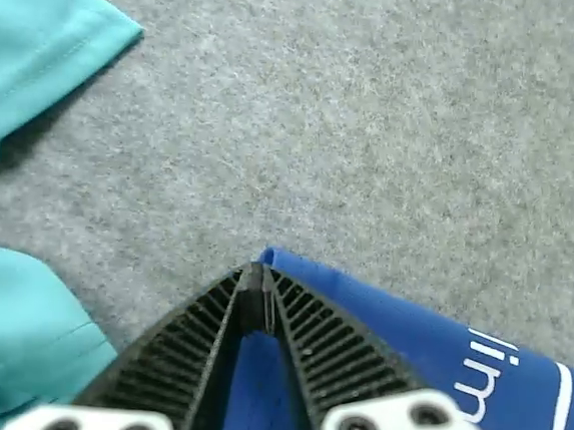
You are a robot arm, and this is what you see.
What's the range from the camera to the spot at pixel column 171, row 126? (Unit: cm) Leave out the unit. 16.6
how far away is the spot at pixel column 38, row 121 from the camera in this shot
(Unit: cm) Leave out the unit. 15.6
which one closer to camera, the spot at pixel column 179, row 387 or the spot at pixel column 55, row 185? spot at pixel column 179, row 387
Which object, the spot at pixel column 352, row 166 or the spot at pixel column 414, row 340, has more distance to the camera? spot at pixel column 352, row 166
